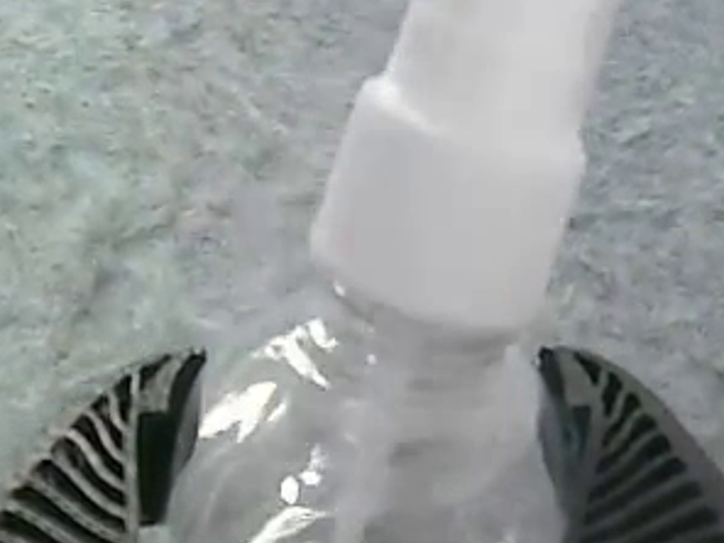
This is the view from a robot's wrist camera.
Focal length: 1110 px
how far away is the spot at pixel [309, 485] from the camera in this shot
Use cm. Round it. 13cm
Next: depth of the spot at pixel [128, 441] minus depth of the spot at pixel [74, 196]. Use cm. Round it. -19cm
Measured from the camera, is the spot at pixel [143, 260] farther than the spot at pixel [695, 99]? No
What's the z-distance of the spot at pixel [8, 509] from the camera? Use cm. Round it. 10cm
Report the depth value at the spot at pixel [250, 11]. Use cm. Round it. 35cm
